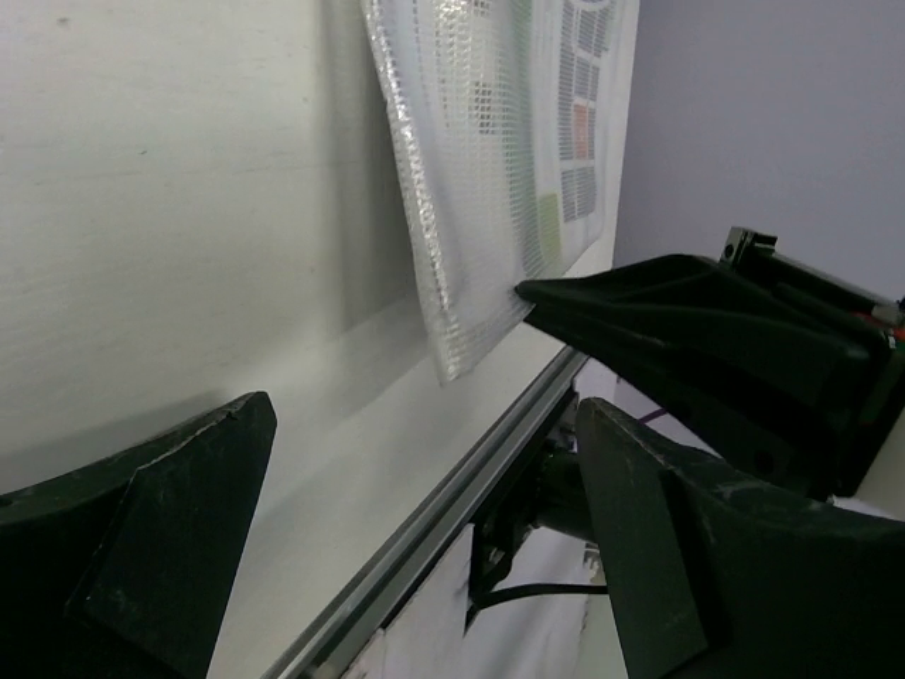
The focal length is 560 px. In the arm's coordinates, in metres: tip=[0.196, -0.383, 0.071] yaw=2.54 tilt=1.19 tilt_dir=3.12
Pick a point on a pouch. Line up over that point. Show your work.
Pouch: at (481, 170)
Going straight down, the gripper lands at: (279, 375)
Offset right in the picture ≈ 0.120 m
Offset up in the picture ≈ 0.055 m
Picture right, in the arm's axes = (cos(yaw), sin(yaw)) = (cos(2.54), sin(2.54)) = (-0.824, 0.566)
Picture up, in the arm's axes = (-sin(yaw), cos(yaw)) = (-0.566, -0.824)
Move = offset right × picture right + offset up × picture up = 0.120 × (-0.824, 0.566) + 0.055 × (-0.566, -0.824) = (-0.130, 0.023) m
Target = tip + move = (0.196, -0.383) + (-0.130, 0.023) = (0.066, -0.360) m
Distance to move = √((-0.130)² + 0.023²) = 0.132 m
Already lined up (within 0.02 m)? 0.132 ≥ 0.02, so no
